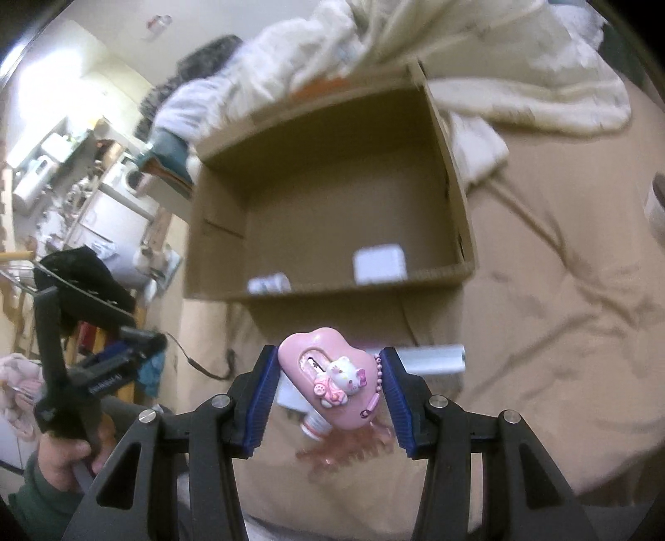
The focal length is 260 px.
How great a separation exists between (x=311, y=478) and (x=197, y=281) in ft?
0.834

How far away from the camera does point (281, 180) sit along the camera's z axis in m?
0.346

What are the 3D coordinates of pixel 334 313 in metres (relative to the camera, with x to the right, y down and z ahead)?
(0.004, 0.027, 0.279)

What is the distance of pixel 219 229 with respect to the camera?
0.311 m

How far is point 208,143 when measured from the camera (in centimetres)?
29.2

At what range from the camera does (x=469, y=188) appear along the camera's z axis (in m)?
0.259

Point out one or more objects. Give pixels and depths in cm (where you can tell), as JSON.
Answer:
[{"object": "black cord", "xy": [197, 366]}, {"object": "pill bottle", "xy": [314, 427], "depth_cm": 21.2}]

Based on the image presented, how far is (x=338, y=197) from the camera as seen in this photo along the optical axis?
0.308 m

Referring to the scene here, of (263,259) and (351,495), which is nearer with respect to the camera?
(351,495)

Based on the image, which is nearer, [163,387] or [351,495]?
[351,495]

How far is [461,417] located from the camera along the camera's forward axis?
6.4 cm

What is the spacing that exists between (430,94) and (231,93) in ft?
1.530

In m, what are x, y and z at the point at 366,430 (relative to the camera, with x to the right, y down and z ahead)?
(0.033, 0.132, 0.209)

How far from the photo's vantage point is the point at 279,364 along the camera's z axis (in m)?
0.110

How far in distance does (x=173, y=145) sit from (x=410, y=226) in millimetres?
616

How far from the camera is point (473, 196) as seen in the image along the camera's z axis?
0.830ft

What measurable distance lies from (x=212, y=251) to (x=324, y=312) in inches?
6.35

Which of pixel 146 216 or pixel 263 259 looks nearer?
pixel 263 259
